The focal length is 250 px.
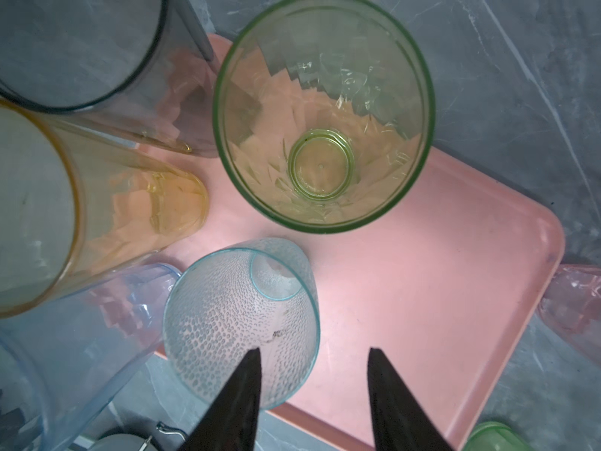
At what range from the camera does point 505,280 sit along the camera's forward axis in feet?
0.755

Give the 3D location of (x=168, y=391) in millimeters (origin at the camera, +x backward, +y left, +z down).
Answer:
(-256, 130, 153)

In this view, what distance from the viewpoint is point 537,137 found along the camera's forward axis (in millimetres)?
222

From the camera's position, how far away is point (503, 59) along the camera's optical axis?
21.8cm

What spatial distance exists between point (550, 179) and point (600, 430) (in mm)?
231

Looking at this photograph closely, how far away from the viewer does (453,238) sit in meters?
0.229

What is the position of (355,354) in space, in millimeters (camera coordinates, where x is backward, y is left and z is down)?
(-242, -54, 114)

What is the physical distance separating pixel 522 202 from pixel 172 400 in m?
0.371

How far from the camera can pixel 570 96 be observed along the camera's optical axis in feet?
0.713

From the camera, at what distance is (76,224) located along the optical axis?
98 millimetres

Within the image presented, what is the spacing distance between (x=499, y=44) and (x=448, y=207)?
142 mm

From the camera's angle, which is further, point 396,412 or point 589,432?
point 589,432

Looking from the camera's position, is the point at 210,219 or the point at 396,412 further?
the point at 210,219

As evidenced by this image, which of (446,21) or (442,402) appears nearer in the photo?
(446,21)

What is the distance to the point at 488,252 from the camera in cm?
22.8

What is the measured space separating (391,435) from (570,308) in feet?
0.872

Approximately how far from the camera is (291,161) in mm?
228
